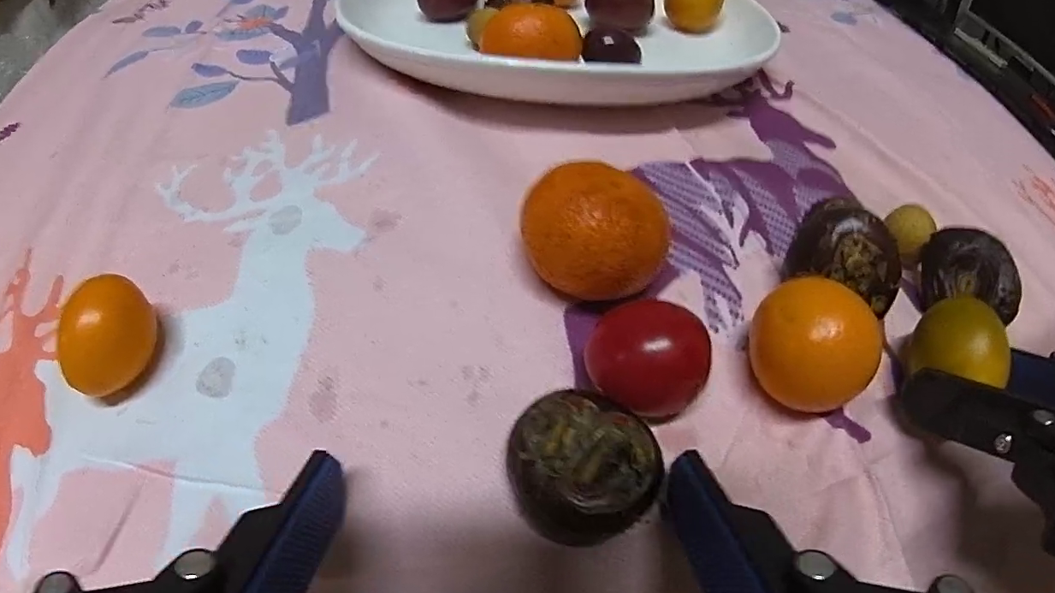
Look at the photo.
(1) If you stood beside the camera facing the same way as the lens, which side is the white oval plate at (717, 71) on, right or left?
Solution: Right
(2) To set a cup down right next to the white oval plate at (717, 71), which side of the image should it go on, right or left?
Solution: Right
